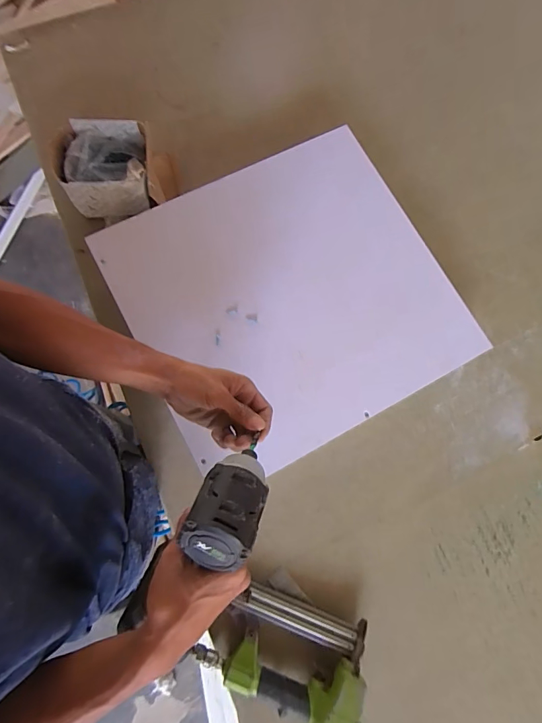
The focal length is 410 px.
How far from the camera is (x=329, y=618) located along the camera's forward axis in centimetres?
60.1

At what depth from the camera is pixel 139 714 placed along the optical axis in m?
1.182

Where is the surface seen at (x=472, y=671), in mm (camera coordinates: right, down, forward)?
(305, 467, 616)

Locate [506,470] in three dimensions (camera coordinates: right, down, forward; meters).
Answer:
(0.395, 0.182, 0.683)

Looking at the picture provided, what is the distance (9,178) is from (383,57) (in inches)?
55.14

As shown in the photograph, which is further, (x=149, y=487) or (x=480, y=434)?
(x=480, y=434)

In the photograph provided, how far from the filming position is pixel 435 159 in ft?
2.631

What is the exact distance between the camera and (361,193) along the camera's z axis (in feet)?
2.258

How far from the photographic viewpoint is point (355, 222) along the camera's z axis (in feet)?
2.226

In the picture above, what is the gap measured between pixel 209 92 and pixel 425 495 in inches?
33.57

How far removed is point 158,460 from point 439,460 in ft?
1.530

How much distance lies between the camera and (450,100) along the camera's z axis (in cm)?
83.1

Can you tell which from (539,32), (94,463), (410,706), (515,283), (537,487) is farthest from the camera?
(539,32)

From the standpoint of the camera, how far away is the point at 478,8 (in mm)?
824

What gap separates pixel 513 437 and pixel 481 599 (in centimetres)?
26.3

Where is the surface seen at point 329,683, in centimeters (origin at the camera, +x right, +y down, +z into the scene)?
(8.2, 45.2, 57.4)

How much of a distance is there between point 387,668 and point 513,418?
448mm

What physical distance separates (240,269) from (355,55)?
0.583 metres

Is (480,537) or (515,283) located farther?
(515,283)

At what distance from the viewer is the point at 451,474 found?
676 millimetres

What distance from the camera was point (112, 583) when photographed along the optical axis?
49.2cm

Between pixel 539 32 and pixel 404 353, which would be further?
pixel 539 32

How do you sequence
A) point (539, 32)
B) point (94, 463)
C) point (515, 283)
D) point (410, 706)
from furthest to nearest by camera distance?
point (539, 32)
point (515, 283)
point (410, 706)
point (94, 463)
